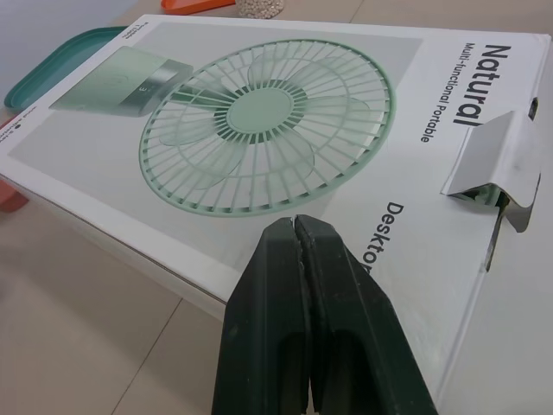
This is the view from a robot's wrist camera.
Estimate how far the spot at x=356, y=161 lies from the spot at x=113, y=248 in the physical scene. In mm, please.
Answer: 101 mm.
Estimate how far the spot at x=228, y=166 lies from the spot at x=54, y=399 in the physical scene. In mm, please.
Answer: 156 mm.
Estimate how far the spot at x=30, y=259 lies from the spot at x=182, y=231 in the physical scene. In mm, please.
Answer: 192 mm.
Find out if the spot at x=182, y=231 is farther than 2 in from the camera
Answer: Yes.
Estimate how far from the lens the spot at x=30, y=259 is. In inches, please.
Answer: 9.4 in.
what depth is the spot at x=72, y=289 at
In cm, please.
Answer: 21.3 cm.
